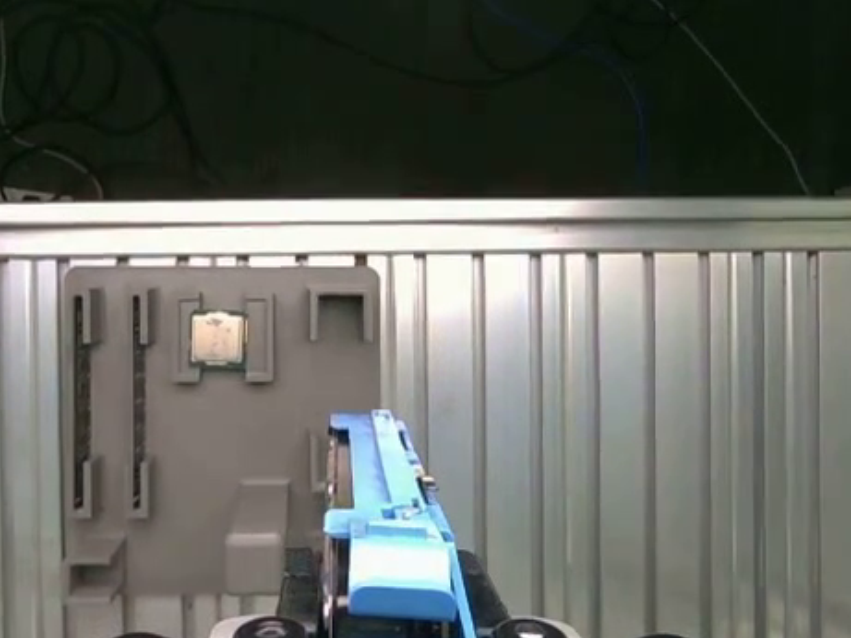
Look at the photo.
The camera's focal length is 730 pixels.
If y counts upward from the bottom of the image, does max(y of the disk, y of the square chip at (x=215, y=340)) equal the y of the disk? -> no
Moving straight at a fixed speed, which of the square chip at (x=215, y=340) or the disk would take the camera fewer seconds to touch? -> the disk
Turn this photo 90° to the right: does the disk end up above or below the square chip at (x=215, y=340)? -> below
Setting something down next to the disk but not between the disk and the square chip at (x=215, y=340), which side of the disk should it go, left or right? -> right
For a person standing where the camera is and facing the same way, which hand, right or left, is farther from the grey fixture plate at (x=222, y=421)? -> right
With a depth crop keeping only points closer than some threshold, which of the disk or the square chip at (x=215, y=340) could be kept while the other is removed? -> the disk
